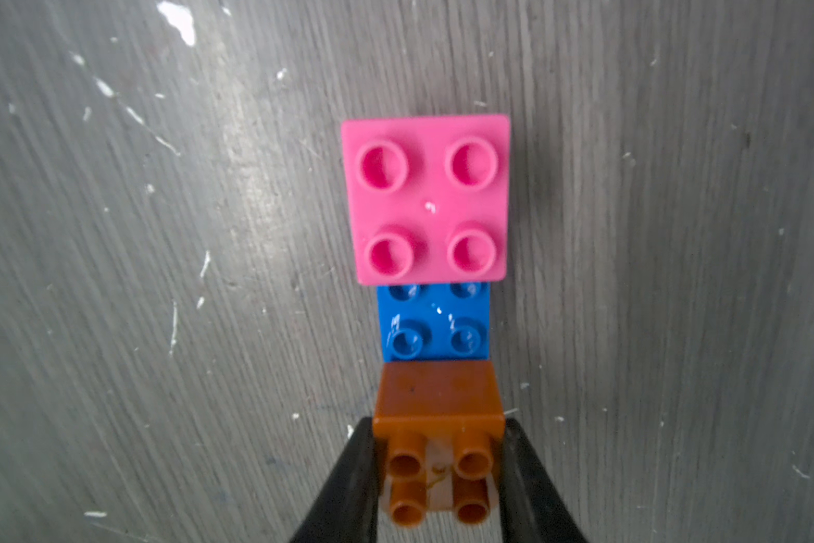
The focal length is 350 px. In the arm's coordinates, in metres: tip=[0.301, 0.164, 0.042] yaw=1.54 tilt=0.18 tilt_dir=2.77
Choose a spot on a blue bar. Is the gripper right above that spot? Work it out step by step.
Blue bar: at (433, 322)
Where the gripper would land: (454, 434)
Error right in the picture ≈ -0.006 m
Error up in the picture ≈ 0.029 m
Picture right, in the arm's axes = (cos(yaw), sin(yaw)) = (cos(1.54), sin(1.54)) = (0.031, 1.000)
Picture up, in the arm's axes = (-sin(yaw), cos(yaw)) = (-1.000, 0.031)
Move = error right × picture right + error up × picture up = -0.006 × (0.031, 1.000) + 0.029 × (-1.000, 0.031) = (-0.029, -0.005) m
Target = tip + move = (0.301, 0.164) + (-0.029, -0.005) = (0.272, 0.159) m
Length of the move = √((-0.029)² + (-0.005)²) = 0.029 m
Lined up (within 0.02 m)? 0.029 ≥ 0.02, so no
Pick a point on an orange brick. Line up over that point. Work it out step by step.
Orange brick: at (436, 387)
Where the gripper would land: (454, 434)
Error right in the picture ≈ -0.006 m
Error up in the picture ≈ 0.017 m
Picture right, in the arm's axes = (cos(yaw), sin(yaw)) = (cos(1.54), sin(1.54)) = (0.031, 1.000)
Picture up, in the arm's axes = (-sin(yaw), cos(yaw)) = (-1.000, 0.031)
Move = error right × picture right + error up × picture up = -0.006 × (0.031, 1.000) + 0.017 × (-1.000, 0.031) = (-0.017, -0.005) m
Target = tip + move = (0.301, 0.164) + (-0.017, -0.005) = (0.284, 0.159) m
Length of the move = √((-0.017)² + (-0.005)²) = 0.018 m
Lined up before the move (within 0.02 m)? 0.018 < 0.02, so yes
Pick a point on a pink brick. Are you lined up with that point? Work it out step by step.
Pink brick: at (425, 200)
Where the gripper would land: (454, 434)
Error right in the picture ≈ -0.007 m
Error up in the picture ≈ 0.062 m
Picture right, in the arm's axes = (cos(yaw), sin(yaw)) = (cos(1.54), sin(1.54)) = (0.031, 1.000)
Picture up, in the arm's axes = (-sin(yaw), cos(yaw)) = (-1.000, 0.031)
Move = error right × picture right + error up × picture up = -0.007 × (0.031, 1.000) + 0.062 × (-1.000, 0.031) = (-0.062, -0.005) m
Target = tip + move = (0.301, 0.164) + (-0.062, -0.005) = (0.239, 0.159) m
Length of the move = √((-0.062)² + (-0.005)²) = 0.062 m
Lined up (within 0.02 m)? 0.062 ≥ 0.02, so no
